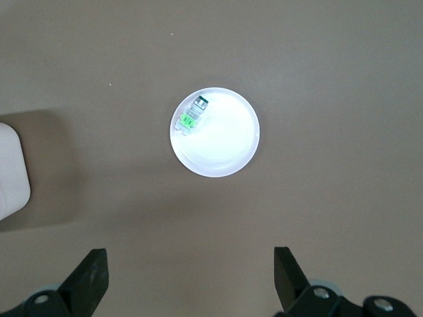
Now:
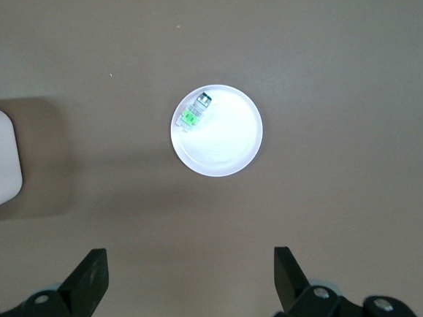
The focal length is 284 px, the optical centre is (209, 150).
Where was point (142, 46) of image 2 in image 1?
[139, 55]
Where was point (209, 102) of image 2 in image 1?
[206, 105]
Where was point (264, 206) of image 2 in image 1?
[266, 204]
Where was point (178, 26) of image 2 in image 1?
[172, 34]
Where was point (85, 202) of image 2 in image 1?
[91, 209]
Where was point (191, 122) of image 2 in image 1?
[189, 125]
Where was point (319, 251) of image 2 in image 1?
[323, 246]
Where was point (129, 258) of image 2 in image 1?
[136, 262]
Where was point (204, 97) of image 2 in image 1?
[201, 100]
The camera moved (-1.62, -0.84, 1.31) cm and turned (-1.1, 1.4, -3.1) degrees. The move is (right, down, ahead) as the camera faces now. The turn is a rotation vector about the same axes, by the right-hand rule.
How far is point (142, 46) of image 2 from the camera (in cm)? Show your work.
Match in image 1: (139, 55)
Lens distortion: small
Corrected for the turn = (139, 55) rotated by (1.1, -1.4, 3.1) degrees = (137, 44)
Shift in x = 137 - 142 = -5 px, too small to triangulate
Estimated depth ≈ 56.5 cm
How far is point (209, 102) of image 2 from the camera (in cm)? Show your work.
Match in image 1: (206, 105)
Lens distortion: small
Corrected for the turn = (206, 105) rotated by (1.1, -1.4, 3.1) degrees = (202, 99)
Shift in x = 202 - 209 = -7 px, too small to triangulate
Estimated depth ≈ 55.5 cm
